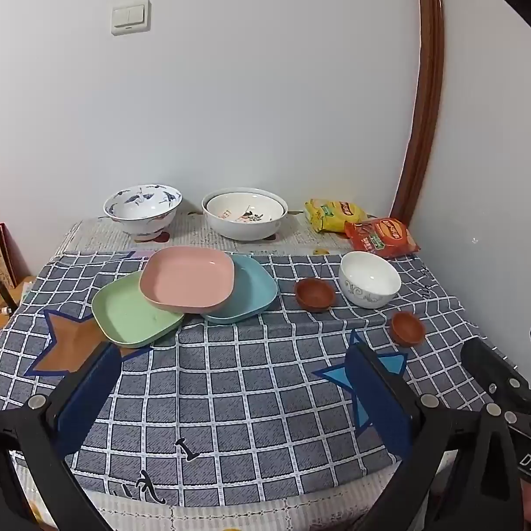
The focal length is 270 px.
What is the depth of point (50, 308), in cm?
37.4
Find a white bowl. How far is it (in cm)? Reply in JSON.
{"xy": [367, 276], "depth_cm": 47.7}
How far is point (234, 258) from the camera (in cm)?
50.4
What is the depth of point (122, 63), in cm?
44.5
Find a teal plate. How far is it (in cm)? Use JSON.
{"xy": [254, 294], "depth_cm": 46.0}
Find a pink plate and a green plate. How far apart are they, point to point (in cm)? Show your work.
Pink plate: pixel (181, 278), depth ≈ 43.7 cm
Green plate: pixel (128, 319), depth ≈ 40.0 cm
Difference across the image ≈ 10.5 cm
Depth difference = 43.7 − 40.0 = 3.7 cm
Total distance = √(difference across the image² + depth difference²) = √(10.5² + 3.7²) = 11.1 cm
